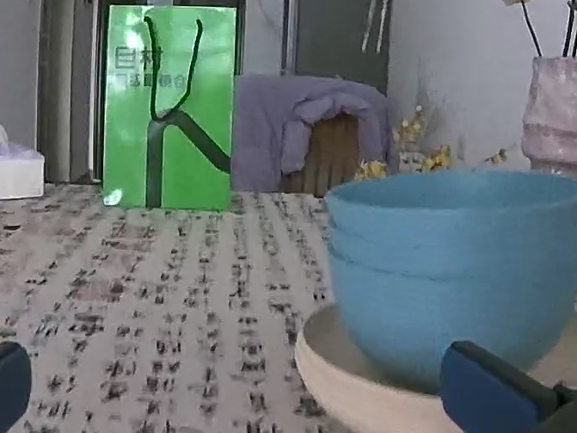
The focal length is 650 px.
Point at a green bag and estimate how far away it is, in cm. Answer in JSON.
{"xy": [168, 59], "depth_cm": 88.6}
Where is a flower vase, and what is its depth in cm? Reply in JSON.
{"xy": [566, 122], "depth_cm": 86.0}
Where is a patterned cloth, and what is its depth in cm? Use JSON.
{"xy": [159, 328], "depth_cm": 48.7}
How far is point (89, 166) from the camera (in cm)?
523.6
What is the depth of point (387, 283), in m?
0.311
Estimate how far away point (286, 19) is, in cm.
373.2
